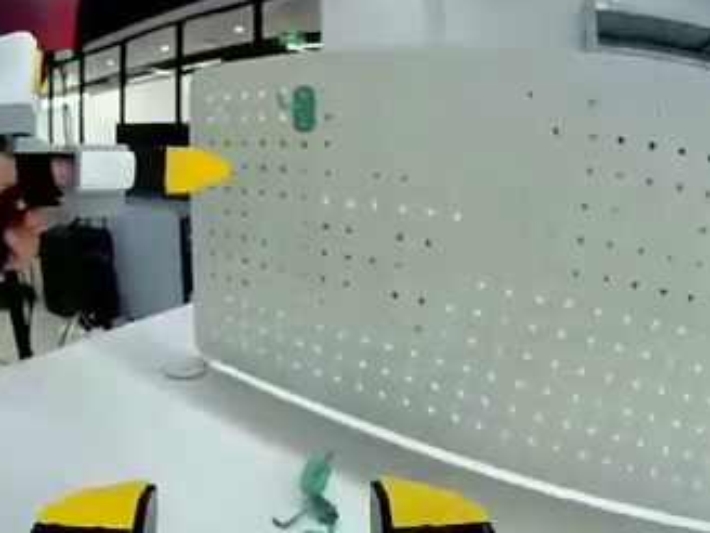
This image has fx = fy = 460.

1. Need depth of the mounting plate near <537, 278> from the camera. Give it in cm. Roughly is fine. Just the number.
35
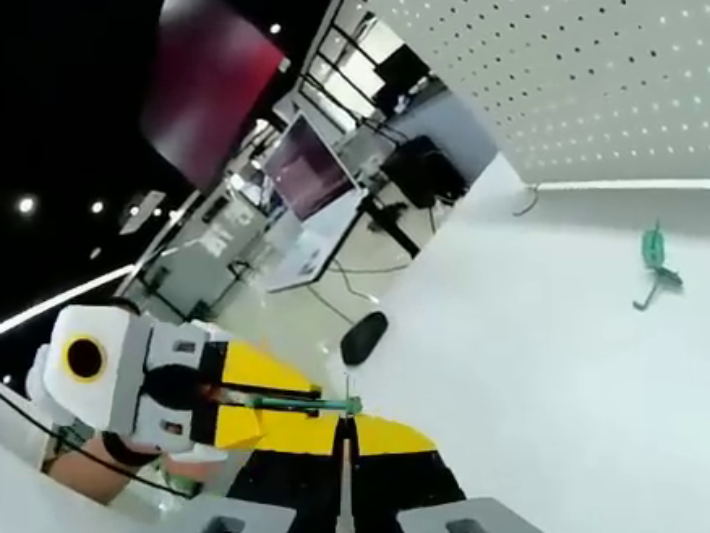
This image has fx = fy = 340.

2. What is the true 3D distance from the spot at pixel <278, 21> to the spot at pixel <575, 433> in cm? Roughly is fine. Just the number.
512
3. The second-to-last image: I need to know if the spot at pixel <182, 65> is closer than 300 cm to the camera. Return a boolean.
false
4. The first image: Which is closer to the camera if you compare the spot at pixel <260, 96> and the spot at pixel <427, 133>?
spot at pixel <427, 133>
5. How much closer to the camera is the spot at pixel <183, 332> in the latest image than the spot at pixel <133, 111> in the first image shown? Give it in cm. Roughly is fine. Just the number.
443
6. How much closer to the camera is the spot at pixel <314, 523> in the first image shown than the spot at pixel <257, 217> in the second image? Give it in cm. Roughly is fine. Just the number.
525
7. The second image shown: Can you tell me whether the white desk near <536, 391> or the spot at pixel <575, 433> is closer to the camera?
spot at pixel <575, 433>
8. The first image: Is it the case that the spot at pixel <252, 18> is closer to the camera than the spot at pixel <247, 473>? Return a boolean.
false
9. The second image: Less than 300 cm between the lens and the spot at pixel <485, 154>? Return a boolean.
true
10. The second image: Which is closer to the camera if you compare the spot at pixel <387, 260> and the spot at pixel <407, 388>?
spot at pixel <407, 388>
